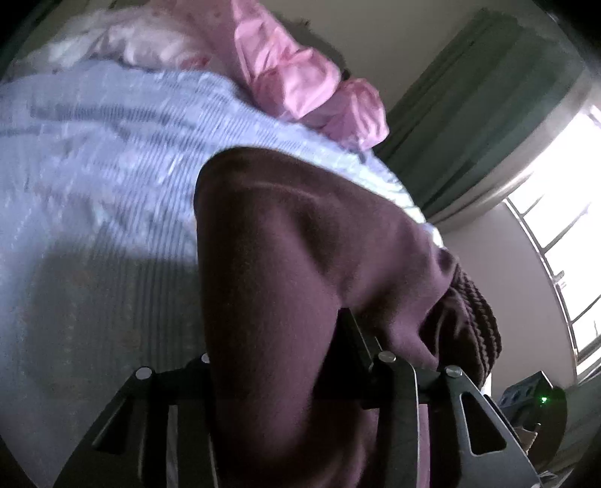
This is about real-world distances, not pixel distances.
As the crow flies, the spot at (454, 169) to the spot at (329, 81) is 48.7 in.
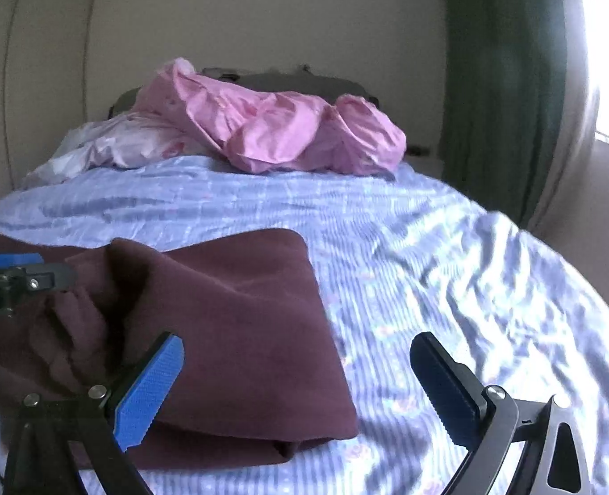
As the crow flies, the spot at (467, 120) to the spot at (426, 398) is 76.6 in.
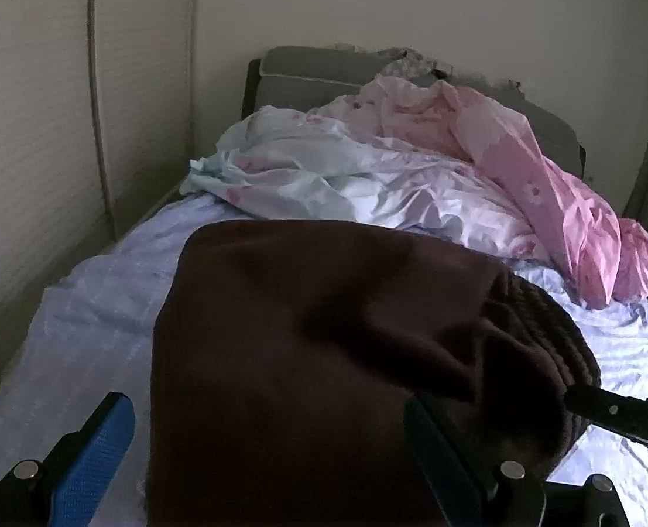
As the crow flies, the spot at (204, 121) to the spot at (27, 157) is 52.4 in.
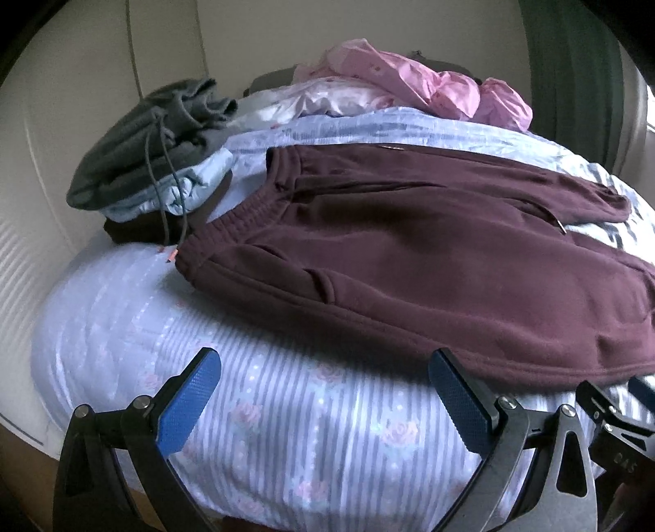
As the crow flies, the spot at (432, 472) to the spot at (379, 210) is 9.5 in.
